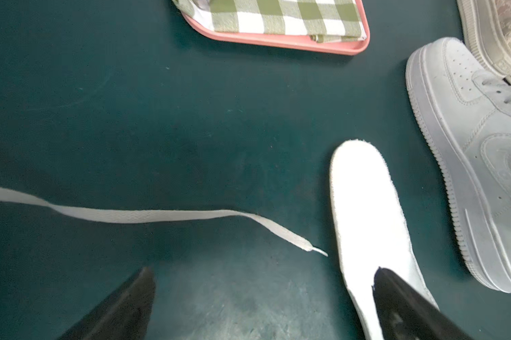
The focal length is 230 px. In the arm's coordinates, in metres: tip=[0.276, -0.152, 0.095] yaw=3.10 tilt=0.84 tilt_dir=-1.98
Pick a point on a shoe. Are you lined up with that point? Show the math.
Shoe: pixel (510, 146)
Where the gripper would land, going straight down: (225, 261)
Offset right in the picture ~ 0.268 m
Offset up in the picture ~ 0.093 m
Picture right, in the arm's axes = (cos(yaw), sin(yaw)) = (cos(3.10), sin(3.10)) = (-0.999, 0.042)
Picture up, in the arm's axes = (-sin(yaw), cos(yaw)) = (-0.042, -0.999)
Move = offset right * picture right + offset up * picture up = 0.268 * (-0.999, 0.042) + 0.093 * (-0.042, -0.999) = (-0.272, -0.082) m
Goal = tip + move = (0.276, -0.152) + (-0.272, -0.082) = (0.004, -0.234) m
Length of the move = sqrt((-0.272)**2 + (-0.082)**2) = 0.284 m
Lined up (within 0.02 m)? 0.284 >= 0.02, so no
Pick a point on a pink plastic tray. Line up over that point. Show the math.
Pink plastic tray: pixel (291, 42)
Where the gripper would land, going straight down: (225, 261)
Offset right in the picture ~ 0.052 m
Offset up in the picture ~ 0.185 m
Picture right, in the arm's axes = (cos(yaw), sin(yaw)) = (cos(3.10), sin(3.10)) = (-0.999, 0.042)
Picture up, in the arm's axes = (-sin(yaw), cos(yaw)) = (-0.042, -0.999)
Move = offset right * picture right + offset up * picture up = 0.052 * (-0.999, 0.042) + 0.185 * (-0.042, -0.999) = (-0.060, -0.183) m
Goal = tip + move = (0.276, -0.152) + (-0.060, -0.183) = (0.216, -0.335) m
Length of the move = sqrt((-0.060)**2 + (-0.183)**2) = 0.193 m
Already lined up (within 0.02 m)? 0.193 >= 0.02, so no
